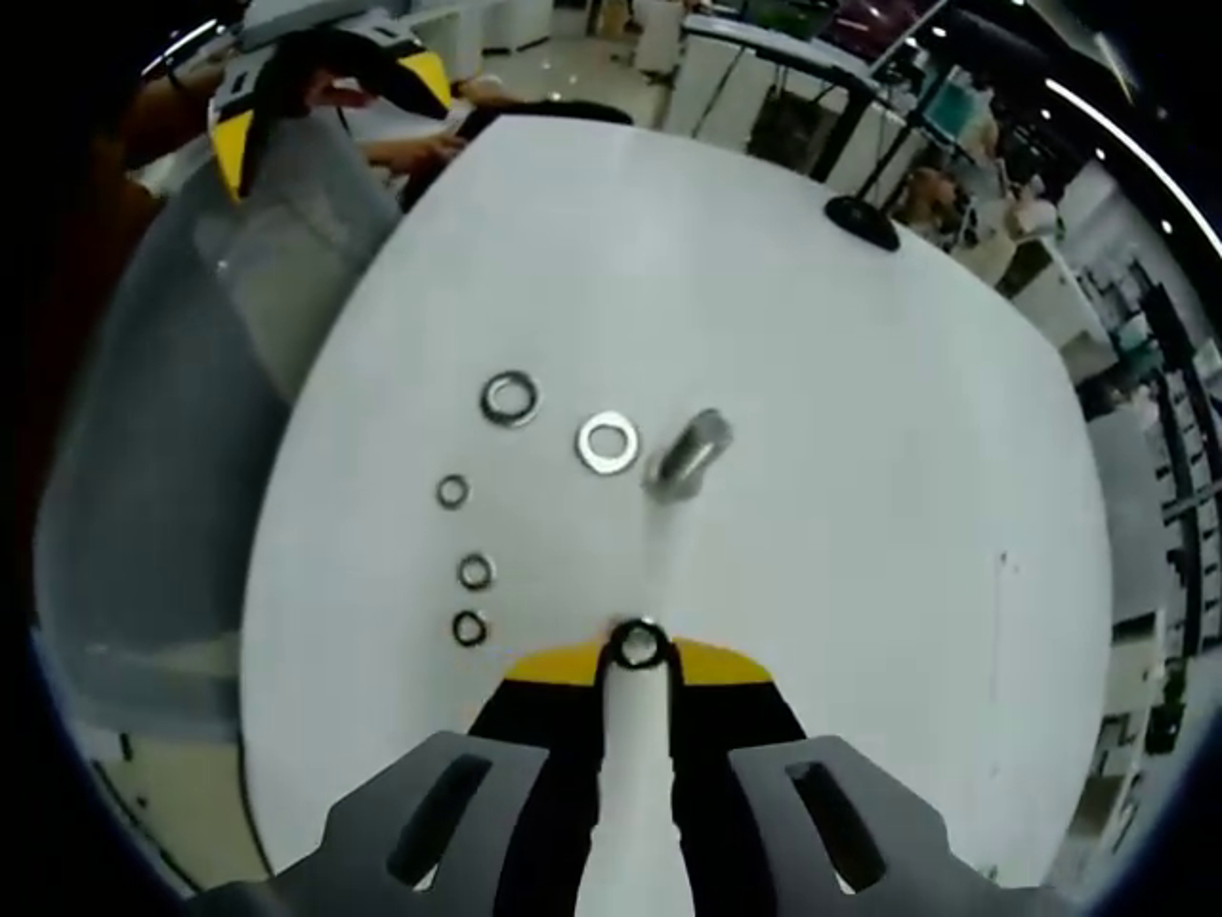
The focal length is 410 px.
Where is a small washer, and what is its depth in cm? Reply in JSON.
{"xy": [604, 421], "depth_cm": 22.7}
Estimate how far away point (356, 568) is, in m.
0.179
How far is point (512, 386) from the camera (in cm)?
22.8
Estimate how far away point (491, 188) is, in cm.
29.5
